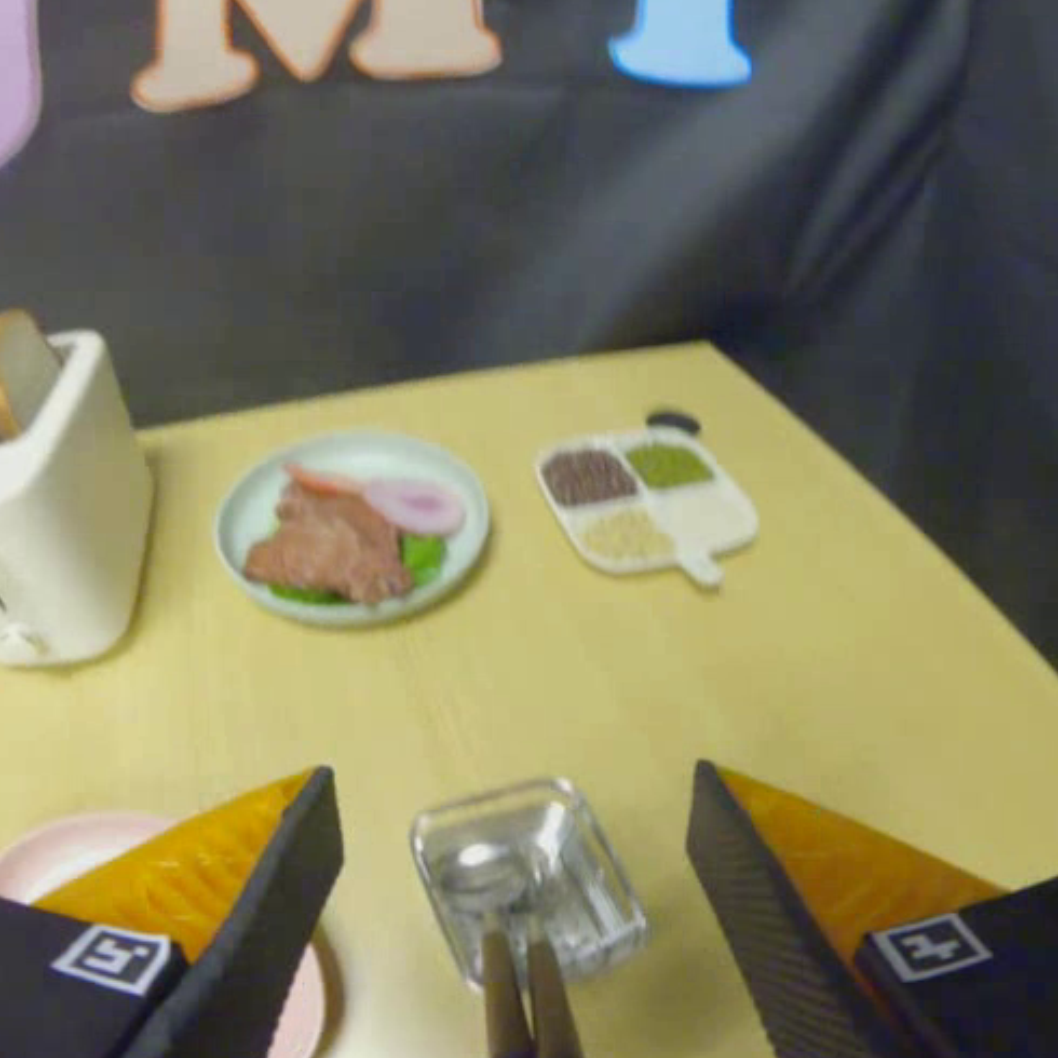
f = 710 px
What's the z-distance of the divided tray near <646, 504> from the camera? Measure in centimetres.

Approximately 58.1 centimetres.

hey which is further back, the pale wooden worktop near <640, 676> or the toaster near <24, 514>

That would be the pale wooden worktop.

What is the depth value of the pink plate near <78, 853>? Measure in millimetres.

The pink plate near <78, 853> sits about 278 millimetres away.

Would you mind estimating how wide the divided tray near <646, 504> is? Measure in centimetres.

About 18.7 centimetres.

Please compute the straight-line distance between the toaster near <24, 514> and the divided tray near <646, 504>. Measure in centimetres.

They're about 45.7 centimetres apart.

